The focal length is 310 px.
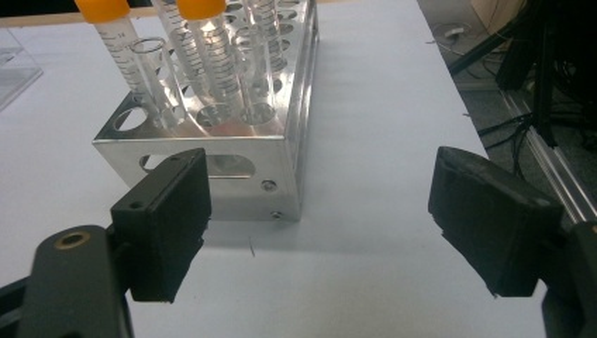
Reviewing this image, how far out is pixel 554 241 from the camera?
0.068 metres

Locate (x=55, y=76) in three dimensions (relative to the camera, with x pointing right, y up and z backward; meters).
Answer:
(-0.290, 0.110, -0.363)

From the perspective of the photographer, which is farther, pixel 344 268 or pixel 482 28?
pixel 482 28

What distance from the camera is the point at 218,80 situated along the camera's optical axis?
0.528ft

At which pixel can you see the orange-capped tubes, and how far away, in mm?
[204, 48], 148 mm

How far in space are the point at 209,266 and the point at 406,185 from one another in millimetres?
139

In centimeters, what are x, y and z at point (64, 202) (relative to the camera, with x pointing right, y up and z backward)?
(-17.7, -2.5, -23.0)

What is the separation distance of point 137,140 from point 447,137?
213 millimetres

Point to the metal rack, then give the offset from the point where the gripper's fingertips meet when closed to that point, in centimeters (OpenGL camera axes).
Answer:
(211,141), offset (-5.2, 2.0, -3.9)

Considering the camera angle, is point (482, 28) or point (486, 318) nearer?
point (486, 318)

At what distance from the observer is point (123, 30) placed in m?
0.149

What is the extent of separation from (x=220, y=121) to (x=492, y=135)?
1309 millimetres

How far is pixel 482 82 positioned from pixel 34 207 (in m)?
1.640

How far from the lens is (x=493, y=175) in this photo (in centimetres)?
7.8

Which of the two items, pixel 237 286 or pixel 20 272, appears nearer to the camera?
pixel 237 286

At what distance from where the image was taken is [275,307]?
164 mm

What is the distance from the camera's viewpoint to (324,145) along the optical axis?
243mm

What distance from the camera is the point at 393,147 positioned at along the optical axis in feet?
0.771

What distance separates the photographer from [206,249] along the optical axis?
0.191 meters
